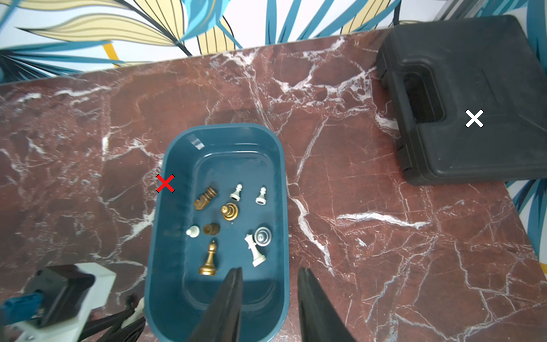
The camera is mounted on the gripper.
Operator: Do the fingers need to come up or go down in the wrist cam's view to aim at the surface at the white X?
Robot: up
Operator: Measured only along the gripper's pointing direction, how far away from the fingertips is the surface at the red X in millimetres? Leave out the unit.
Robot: 160
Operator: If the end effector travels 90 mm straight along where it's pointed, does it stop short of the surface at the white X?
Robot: Yes.
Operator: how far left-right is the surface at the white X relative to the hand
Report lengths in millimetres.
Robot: right by 265
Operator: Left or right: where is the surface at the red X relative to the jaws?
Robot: left
